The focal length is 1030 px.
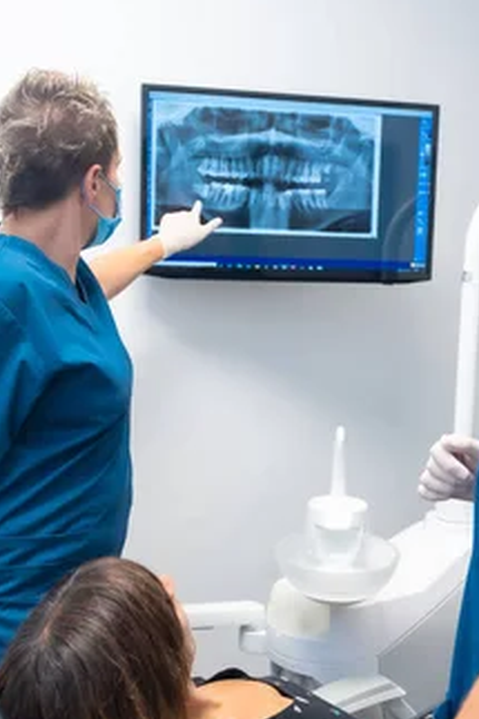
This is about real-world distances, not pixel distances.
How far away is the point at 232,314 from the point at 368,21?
25.8 inches

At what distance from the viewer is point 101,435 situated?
1.40 metres

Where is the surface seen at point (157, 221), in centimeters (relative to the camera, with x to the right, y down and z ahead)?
(-15, -25, 186)

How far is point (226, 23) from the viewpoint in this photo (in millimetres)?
1939

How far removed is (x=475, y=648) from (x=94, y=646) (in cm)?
40

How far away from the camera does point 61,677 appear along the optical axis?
3.49ft

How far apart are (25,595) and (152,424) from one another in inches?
26.4

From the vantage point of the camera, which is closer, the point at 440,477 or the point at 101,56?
the point at 440,477

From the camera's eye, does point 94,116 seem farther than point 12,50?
No

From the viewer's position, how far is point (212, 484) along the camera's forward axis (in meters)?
2.08

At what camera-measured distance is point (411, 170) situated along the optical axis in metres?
1.99

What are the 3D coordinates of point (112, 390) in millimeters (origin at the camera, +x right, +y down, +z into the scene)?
(-171, 42, 1390)

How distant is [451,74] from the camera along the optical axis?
2186 mm

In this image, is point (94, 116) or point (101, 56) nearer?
point (94, 116)

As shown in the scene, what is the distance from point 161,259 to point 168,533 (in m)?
0.57

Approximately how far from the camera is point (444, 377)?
2.31 m

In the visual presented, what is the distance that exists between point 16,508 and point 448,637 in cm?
80

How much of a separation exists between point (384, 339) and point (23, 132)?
106 cm

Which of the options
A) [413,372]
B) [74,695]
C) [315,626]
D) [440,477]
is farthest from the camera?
[413,372]

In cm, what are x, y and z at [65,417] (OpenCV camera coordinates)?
(-23, 8, 136)

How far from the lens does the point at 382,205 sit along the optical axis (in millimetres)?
1985

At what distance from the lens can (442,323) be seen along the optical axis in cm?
228

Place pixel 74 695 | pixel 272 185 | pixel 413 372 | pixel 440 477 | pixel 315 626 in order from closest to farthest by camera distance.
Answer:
pixel 74 695
pixel 440 477
pixel 315 626
pixel 272 185
pixel 413 372
